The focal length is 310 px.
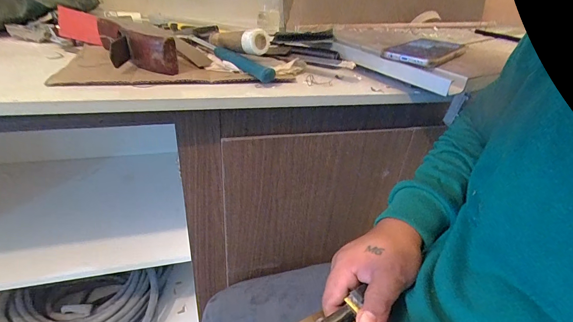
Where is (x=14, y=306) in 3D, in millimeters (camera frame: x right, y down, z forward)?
(-701, 375, 793)

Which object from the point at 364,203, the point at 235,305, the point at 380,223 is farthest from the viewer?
the point at 364,203

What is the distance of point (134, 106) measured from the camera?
361 mm

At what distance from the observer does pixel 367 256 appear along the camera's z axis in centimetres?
30.2

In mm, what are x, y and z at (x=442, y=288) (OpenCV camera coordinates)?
(130, 107, 258)

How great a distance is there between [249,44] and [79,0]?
53.6 centimetres

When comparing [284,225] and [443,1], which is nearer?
[284,225]

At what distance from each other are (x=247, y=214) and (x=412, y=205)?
0.881ft

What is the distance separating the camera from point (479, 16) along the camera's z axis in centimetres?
87.7

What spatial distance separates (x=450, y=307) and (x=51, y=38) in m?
0.698

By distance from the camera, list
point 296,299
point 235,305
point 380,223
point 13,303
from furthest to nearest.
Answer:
point 13,303 > point 235,305 > point 296,299 > point 380,223

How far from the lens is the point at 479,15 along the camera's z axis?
0.877 meters

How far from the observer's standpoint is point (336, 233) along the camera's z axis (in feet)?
1.924

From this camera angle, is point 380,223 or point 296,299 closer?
point 380,223

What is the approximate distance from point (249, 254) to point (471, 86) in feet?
1.458

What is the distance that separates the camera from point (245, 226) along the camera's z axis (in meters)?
0.531

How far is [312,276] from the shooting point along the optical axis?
477 millimetres

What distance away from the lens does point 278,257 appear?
58.9 centimetres

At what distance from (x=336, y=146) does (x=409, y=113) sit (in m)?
0.137

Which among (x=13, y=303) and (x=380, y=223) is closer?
(x=380, y=223)

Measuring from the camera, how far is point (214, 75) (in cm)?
44.6

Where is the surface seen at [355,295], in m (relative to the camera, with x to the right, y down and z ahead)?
(0.064, 0.124, 0.286)

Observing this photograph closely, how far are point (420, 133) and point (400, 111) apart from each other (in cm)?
5.7
